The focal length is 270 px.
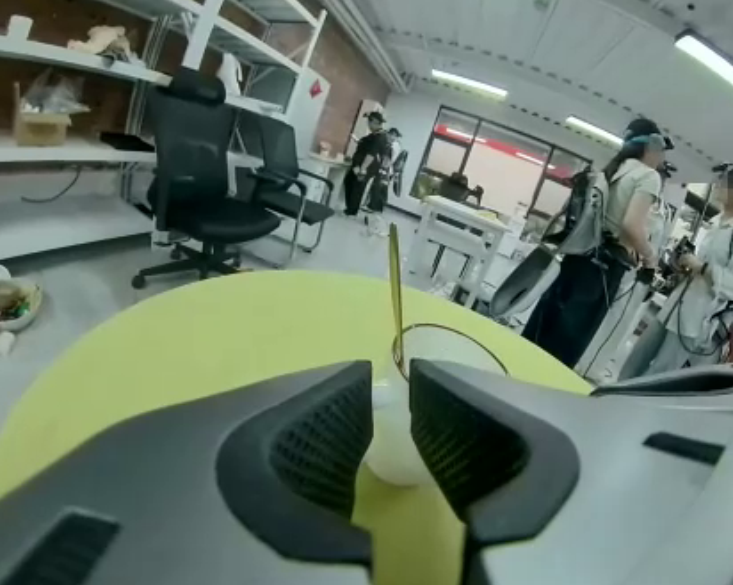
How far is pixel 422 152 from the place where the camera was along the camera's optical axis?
14.751ft

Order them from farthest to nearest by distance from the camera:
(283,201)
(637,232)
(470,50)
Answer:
(470,50), (283,201), (637,232)

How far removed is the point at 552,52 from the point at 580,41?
0.51 m

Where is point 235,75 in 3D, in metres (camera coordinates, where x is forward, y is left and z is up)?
(1.428, 0.974, 1.464)

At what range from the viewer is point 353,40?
295.7 cm

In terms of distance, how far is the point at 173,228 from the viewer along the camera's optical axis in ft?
3.63

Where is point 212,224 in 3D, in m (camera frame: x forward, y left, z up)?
(1.088, 0.680, 0.271)

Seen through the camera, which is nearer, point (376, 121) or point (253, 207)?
point (253, 207)

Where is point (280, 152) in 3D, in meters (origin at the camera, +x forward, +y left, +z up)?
(1.863, 0.691, 1.057)

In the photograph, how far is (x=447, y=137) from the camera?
420.7 cm

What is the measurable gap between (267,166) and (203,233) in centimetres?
86.4

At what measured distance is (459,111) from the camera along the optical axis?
154.62 inches

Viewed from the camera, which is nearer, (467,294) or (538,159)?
(467,294)

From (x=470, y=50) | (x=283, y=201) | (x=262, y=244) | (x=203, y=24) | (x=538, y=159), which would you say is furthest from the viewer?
(x=538, y=159)

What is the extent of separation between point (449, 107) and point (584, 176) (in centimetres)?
418.4

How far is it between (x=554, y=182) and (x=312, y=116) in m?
4.19

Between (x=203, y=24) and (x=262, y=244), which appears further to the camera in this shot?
(x=262, y=244)

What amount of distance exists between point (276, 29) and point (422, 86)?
3.03 m

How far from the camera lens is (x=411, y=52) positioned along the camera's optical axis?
136.67 inches

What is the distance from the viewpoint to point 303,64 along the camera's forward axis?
178.0 centimetres

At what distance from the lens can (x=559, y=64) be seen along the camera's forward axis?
7.227ft

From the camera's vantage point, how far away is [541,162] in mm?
3767

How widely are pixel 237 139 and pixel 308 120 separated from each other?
76.1 cm
